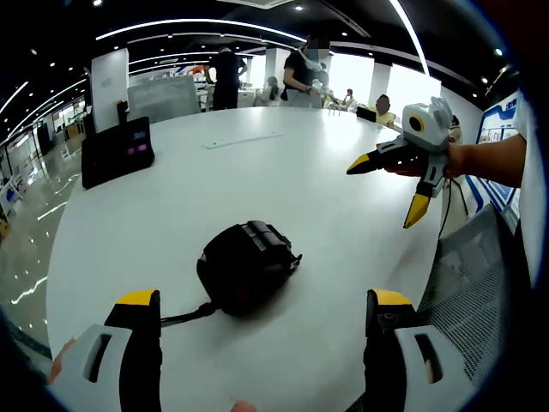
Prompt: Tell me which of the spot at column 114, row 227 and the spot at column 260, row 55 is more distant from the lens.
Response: Between the spot at column 260, row 55 and the spot at column 114, row 227, the one that lies farther from the camera is the spot at column 260, row 55.

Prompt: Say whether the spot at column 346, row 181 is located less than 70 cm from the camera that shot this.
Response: Yes

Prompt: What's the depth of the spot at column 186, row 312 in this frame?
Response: The spot at column 186, row 312 lies at roughly 16 cm from the camera.

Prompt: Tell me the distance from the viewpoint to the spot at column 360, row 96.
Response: The depth of the spot at column 360, row 96 is 385 cm.

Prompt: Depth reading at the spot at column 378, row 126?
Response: The camera sees the spot at column 378, row 126 at a depth of 134 cm.

